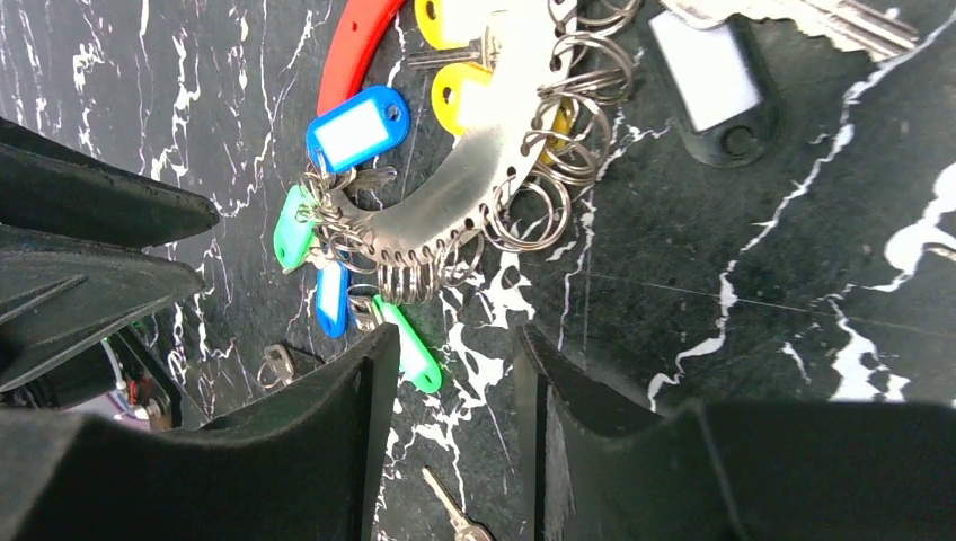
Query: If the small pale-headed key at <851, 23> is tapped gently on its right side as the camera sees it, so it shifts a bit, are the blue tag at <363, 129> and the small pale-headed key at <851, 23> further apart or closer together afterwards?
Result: closer together
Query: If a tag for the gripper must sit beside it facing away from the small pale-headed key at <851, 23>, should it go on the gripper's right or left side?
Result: left
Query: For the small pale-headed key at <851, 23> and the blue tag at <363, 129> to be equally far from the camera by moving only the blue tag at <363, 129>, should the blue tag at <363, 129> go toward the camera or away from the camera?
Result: toward the camera
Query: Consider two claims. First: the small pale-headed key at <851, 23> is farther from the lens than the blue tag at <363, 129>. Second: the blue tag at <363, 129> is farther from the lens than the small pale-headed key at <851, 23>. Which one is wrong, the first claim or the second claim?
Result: the first claim
